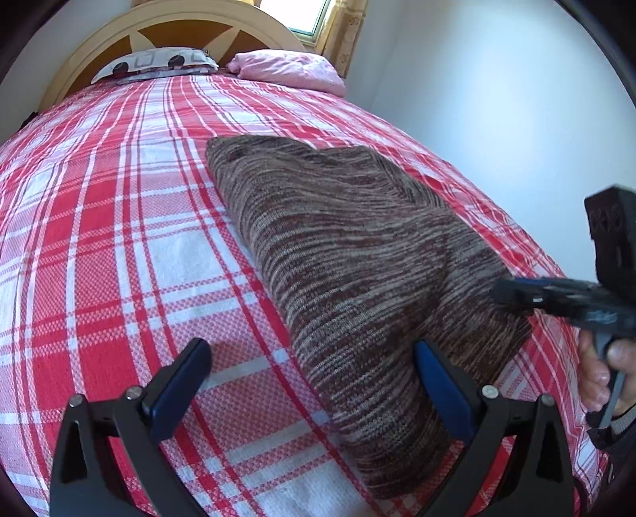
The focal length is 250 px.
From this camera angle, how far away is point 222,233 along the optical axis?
0.162 m

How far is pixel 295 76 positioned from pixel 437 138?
107.6 centimetres

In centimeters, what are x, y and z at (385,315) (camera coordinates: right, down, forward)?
(3.2, 1.9, 9.8)

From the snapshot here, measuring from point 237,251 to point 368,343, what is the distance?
10.5cm

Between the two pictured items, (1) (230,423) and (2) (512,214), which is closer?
(1) (230,423)

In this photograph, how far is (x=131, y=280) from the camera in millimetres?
117

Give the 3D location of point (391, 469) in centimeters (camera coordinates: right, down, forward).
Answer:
(3.3, 8.1, 7.0)

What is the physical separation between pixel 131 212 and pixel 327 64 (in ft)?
4.568

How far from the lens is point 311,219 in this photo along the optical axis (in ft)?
0.401

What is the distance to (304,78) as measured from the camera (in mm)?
878

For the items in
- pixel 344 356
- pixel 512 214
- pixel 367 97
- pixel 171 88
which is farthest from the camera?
pixel 367 97

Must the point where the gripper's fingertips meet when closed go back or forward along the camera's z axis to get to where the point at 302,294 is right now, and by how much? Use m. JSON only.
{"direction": "back", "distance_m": 0.033}

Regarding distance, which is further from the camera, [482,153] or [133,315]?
[482,153]

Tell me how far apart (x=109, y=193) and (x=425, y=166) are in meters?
0.556

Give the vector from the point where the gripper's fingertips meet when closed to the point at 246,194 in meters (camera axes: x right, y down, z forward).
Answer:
(-0.039, -0.081, 0.010)

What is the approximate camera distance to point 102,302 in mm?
101

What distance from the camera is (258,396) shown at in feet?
0.335

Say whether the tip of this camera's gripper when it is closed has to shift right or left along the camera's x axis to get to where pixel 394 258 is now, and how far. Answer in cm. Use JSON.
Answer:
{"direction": "right", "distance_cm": 4.4}

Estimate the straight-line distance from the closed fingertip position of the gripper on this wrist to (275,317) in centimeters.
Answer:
2.1

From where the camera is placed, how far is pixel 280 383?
10.9cm

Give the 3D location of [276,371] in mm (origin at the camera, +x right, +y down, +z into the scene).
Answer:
(-17, 51, 113)

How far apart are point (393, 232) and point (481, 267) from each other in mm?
71

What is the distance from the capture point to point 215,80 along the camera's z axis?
2.157 feet

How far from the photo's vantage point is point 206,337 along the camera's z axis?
0.113 metres

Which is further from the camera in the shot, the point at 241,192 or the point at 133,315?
the point at 241,192

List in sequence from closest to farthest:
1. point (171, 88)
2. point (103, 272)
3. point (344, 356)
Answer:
point (344, 356), point (103, 272), point (171, 88)
